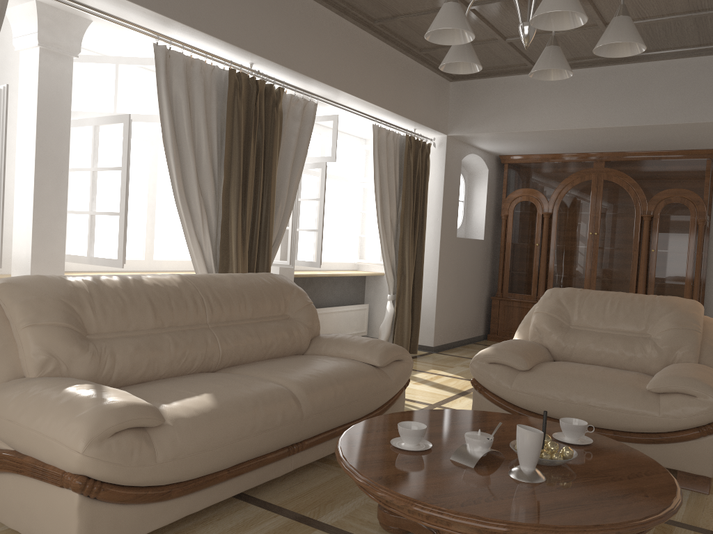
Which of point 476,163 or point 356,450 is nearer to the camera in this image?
point 356,450

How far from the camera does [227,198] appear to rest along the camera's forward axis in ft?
13.3

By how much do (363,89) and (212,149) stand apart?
165 cm

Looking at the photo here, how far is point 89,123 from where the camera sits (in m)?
3.85

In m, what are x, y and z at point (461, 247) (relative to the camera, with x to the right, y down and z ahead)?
(1.20, -0.22, 7.00)

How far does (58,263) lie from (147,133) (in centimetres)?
142

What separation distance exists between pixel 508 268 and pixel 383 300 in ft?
5.74

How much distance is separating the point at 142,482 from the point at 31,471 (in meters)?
0.34

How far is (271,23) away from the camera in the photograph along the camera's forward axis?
13.5ft

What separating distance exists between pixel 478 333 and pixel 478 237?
3.88 feet

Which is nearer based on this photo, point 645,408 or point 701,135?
point 645,408

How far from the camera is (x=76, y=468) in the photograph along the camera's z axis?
1.85 m

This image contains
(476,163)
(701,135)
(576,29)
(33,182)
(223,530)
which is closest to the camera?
(223,530)

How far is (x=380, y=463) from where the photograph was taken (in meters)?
2.02

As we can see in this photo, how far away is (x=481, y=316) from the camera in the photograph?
7.64 meters

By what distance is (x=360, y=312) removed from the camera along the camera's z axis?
22.2ft

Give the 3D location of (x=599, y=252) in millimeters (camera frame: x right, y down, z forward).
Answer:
(2757, -162, 7015)

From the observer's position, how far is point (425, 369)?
5.62 m

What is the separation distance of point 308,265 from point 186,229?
167 cm

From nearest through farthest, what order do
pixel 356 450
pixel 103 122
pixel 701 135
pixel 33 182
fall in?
pixel 356 450 < pixel 33 182 < pixel 103 122 < pixel 701 135

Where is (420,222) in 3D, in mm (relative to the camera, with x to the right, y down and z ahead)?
(655, -461, 6345)

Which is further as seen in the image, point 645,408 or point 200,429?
point 645,408

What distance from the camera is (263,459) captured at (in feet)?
8.33
